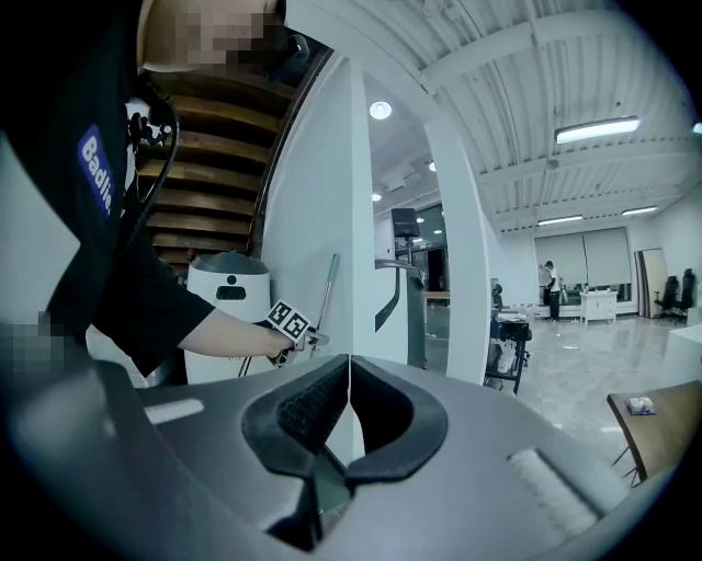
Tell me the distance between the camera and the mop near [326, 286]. ~52.7 centimetres
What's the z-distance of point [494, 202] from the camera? ~269.8 centimetres
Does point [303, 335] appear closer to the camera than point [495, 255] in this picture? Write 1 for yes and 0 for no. 1
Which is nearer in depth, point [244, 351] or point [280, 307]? Point [244, 351]
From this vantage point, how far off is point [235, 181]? ~118.2 centimetres
